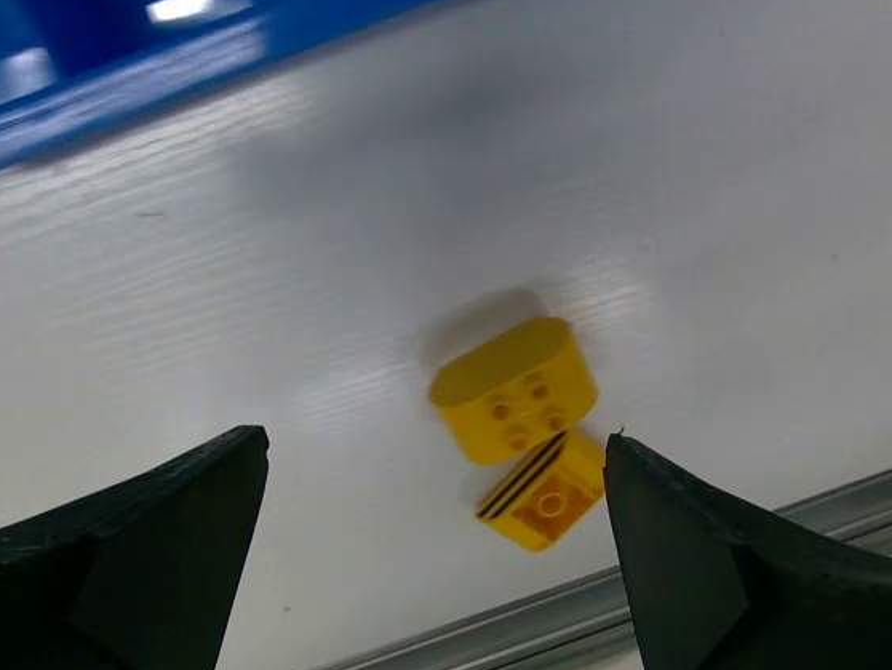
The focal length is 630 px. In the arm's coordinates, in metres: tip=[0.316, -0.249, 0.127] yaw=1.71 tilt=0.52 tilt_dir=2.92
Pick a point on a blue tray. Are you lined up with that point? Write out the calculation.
Blue tray: at (50, 64)
Where the gripper would land: (388, 309)
Error right in the picture ≈ -0.101 m
Error up in the picture ≈ 0.087 m
Picture right, in the arm's axes = (cos(yaw), sin(yaw)) = (cos(1.71), sin(1.71)) = (-0.139, 0.990)
Picture up, in the arm's axes = (-sin(yaw), cos(yaw)) = (-0.990, -0.139)
Move = error right * picture right + error up * picture up = -0.101 * (-0.139, 0.990) + 0.087 * (-0.990, -0.139) = (-0.072, -0.112) m
New position = tip + move = (0.316, -0.249) + (-0.072, -0.112) = (0.244, -0.361) m
Length of the move = sqrt((-0.072)^2 + (-0.112)^2) = 0.133 m
Lined up (within 0.02 m)? 0.133 >= 0.02, so no
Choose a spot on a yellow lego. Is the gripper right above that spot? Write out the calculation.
Yellow lego: at (515, 392)
Where the gripper would land: (388, 309)
Error right in the picture ≈ 0.043 m
Error up in the picture ≈ -0.023 m
Picture right, in the arm's axes = (cos(yaw), sin(yaw)) = (cos(1.71), sin(1.71)) = (-0.139, 0.990)
Picture up, in the arm's axes = (-sin(yaw), cos(yaw)) = (-0.990, -0.139)
Move = error right * picture right + error up * picture up = 0.043 * (-0.139, 0.990) + (-0.023) * (-0.990, -0.139) = (0.017, 0.046) m
New position = tip + move = (0.316, -0.249) + (0.017, 0.046) = (0.333, -0.203) m
Length of the move = sqrt(0.017^2 + 0.046^2) = 0.049 m
Lined up (within 0.02 m)? 0.049 >= 0.02, so no
